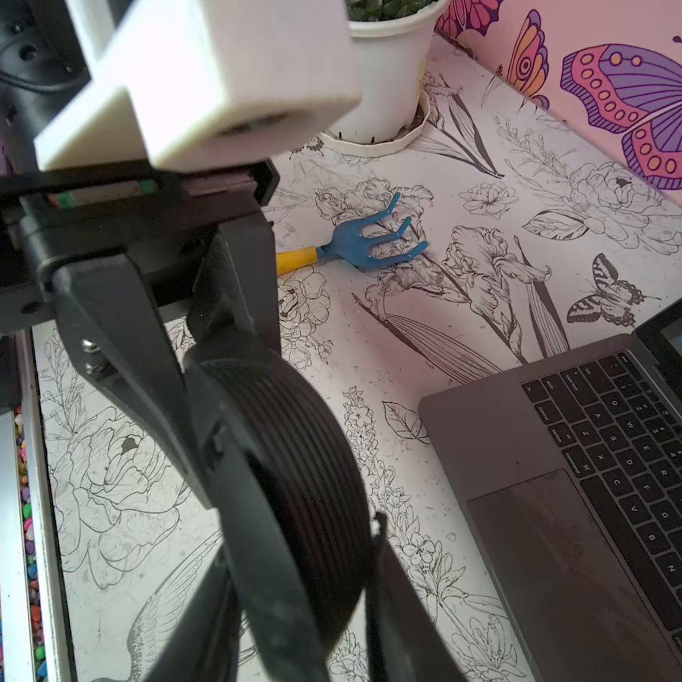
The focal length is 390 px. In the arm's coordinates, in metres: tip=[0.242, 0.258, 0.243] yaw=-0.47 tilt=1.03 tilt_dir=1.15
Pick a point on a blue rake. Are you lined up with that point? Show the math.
Blue rake: at (364, 242)
Going straight down, the gripper lands at: (304, 561)
Error right in the picture ≈ 0.049 m
Error up in the picture ≈ 0.315 m
Picture right, in the arm's axes = (cos(yaw), sin(yaw)) = (cos(-0.47), sin(-0.47)) = (0.892, -0.453)
Picture up, in the arm's axes = (-sin(yaw), cos(yaw)) = (0.453, 0.892)
Move = error right × picture right + error up × picture up = 0.049 × (0.892, -0.453) + 0.315 × (0.453, 0.892) = (0.186, 0.259) m
New position = tip + move = (0.242, 0.258) + (0.186, 0.259) = (0.428, 0.517) m
Distance to move = √(0.186² + 0.259²) = 0.319 m
Lined up (within 0.02 m)? 0.319 ≥ 0.02, so no
